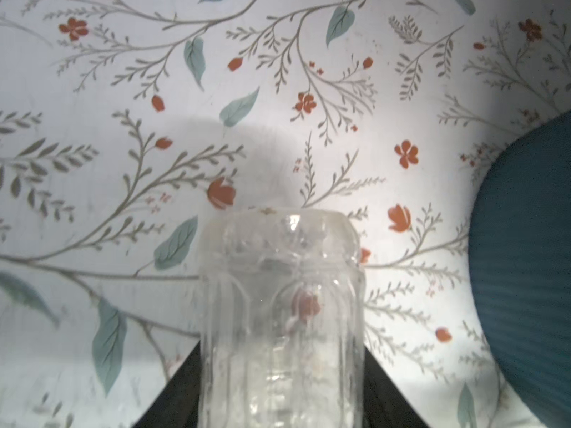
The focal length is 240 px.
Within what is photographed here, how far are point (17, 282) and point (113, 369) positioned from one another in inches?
2.43

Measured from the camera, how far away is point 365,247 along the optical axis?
0.14 m

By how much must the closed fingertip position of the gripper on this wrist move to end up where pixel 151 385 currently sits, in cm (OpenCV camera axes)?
(-6.1, 2.7, 2.0)

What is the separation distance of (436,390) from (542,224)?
3.70 inches

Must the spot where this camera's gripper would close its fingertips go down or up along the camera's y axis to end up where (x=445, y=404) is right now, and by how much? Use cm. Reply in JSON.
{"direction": "down", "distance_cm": 4.5}

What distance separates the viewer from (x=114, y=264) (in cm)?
12.0

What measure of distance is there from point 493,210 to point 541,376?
0.247 feet

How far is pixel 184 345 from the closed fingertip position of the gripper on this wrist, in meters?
0.05

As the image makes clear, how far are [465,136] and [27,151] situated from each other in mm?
260

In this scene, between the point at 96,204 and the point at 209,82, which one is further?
the point at 209,82

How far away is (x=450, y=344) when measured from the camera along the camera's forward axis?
0.14 metres

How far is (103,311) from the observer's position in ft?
0.38

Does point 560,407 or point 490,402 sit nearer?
point 560,407

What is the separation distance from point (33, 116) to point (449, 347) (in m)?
0.26

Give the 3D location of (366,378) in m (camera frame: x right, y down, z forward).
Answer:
(0.025, 0.047, 0.074)

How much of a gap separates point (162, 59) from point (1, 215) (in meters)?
0.12

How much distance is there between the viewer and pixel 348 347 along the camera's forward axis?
8.0 centimetres

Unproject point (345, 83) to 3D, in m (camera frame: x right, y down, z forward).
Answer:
(0.038, -0.079, 0.157)

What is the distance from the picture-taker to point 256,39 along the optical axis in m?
0.15

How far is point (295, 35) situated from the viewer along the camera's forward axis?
0.16m

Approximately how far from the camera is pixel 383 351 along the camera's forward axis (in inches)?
5.20

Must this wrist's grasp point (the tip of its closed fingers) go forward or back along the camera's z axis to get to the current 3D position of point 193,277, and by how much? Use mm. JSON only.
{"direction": "forward", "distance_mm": 31}

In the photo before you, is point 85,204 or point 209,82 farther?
point 209,82

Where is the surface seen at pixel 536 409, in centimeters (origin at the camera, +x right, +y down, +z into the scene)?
(12.9, 9.4, 12.7)

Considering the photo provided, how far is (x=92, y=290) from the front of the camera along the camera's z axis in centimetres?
11.7
